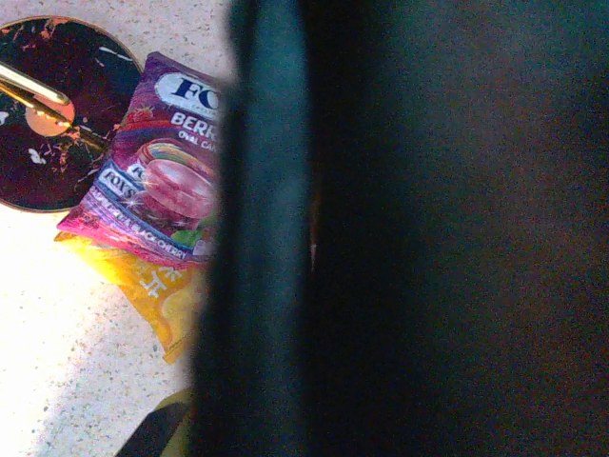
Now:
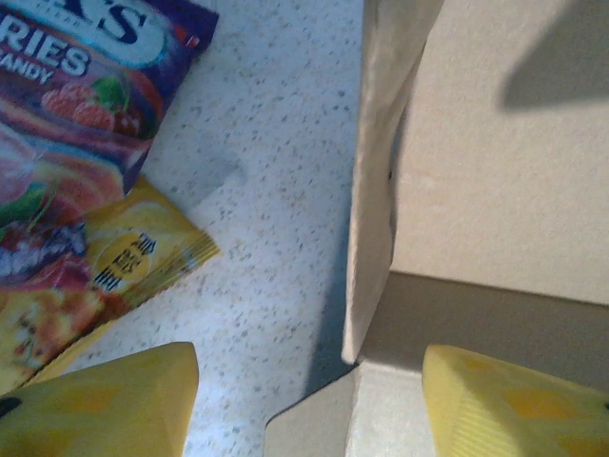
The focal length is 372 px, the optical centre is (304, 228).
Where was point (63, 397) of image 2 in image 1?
on the gripper
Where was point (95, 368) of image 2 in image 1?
on the gripper
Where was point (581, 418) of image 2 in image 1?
on the gripper
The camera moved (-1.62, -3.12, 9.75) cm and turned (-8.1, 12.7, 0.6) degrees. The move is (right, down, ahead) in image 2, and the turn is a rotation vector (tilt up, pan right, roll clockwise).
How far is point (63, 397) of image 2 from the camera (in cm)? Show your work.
Match in image 1: it moves with the camera, so can't triangulate
Depth ≈ 6.6 cm
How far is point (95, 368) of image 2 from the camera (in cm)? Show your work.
Match in image 1: it moves with the camera, so can't triangulate
Depth ≈ 7.5 cm
